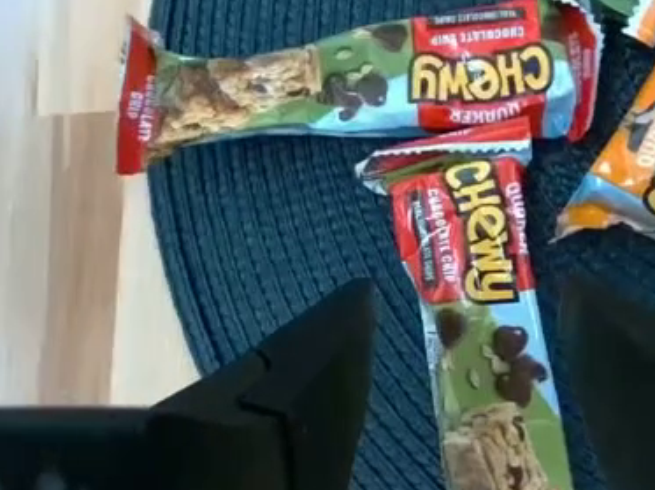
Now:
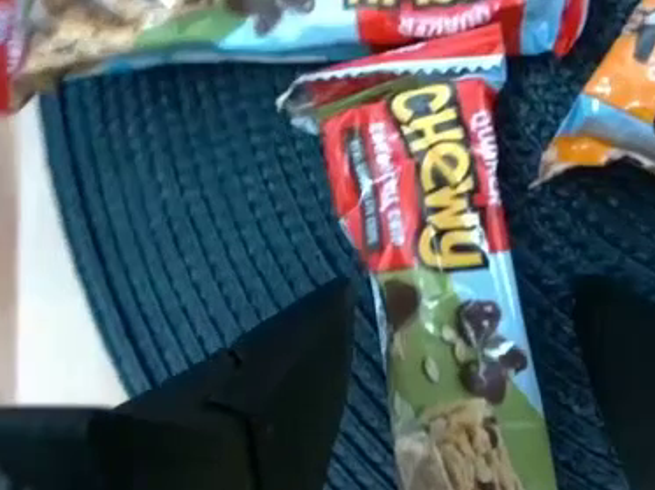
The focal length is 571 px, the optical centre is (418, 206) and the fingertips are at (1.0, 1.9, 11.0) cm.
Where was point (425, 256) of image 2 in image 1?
[470, 291]
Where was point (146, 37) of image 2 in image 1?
[256, 119]
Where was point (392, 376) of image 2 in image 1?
[443, 384]
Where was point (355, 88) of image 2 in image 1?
[417, 162]
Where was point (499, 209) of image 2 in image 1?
[526, 257]
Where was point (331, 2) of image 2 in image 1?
[398, 97]
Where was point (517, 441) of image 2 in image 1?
[539, 435]
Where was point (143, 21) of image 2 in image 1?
[254, 107]
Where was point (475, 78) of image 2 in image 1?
[508, 156]
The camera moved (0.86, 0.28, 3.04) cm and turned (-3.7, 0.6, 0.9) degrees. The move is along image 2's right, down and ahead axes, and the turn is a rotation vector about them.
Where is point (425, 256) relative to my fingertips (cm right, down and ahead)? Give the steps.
In image 1: (470, 291)
Lens distortion: small
Corrected for the turn = (470, 291) rotated by (3.7, -0.6, -0.9) degrees = (465, 253)
Shift in x = 465 − 425 = 40 px
Pixels from centre = 465 − 418 = 47 px
Depth = (focal length × move right − pixels from centre × move ahead) / shift = (571 × 0.86 − 47 × 3.04) / 40 = (491.06 − 142.88) / 40 = 348.18 / 40 = 8.7 cm
Right of the camera = (x − centre x) × depth / focal length = (425 − 418) × 8.7 / 571 = 0.1 cm
Down from the camera = (y − centre y) × depth / focal length = (256 − 206) × 8.7 / 571 = 0.8 cm
Offset = (right, down, depth) − fingertips = (0.1, 0.8, 8.7) − (1.0, 1.9, 11.0) = (-0.9, -1.1, -2.3) cm
If I closed now, would that point be between the fingertips? no
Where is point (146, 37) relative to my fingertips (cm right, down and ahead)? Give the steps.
In image 1: (256, 119)
Lens distortion: small
Corrected for the turn = (256, 119) rotated by (3.7, -0.6, -0.9) degrees = (246, 83)
Shift in x = 246 − 146 = 100 px
Pixels from centre = 246 − 418 = -172 px
Depth = (focal length × move right − pixels from centre × move ahead) / shift = (571 × 0.86 − (-172) × 3.04) / 100 = (491.06 − (-522.88)) / 100 = 1013.94 / 100 = 10.1 cm
Right of the camera = (x − centre x) × depth / focal length = (146 − 418) × 10.1 / 571 = -4.8 cm
Down from the camera = (y − centre y) × depth / focal length = (37 − 206) × 10.1 / 571 = -3.0 cm
Offset = (right, down, depth) − fingertips = (-4.8, -3.0, 10.1) − (1.0, 1.9, 11.0) = (-5.8, -4.9, -0.9) cm
If I closed now, would that point be between the fingertips? no
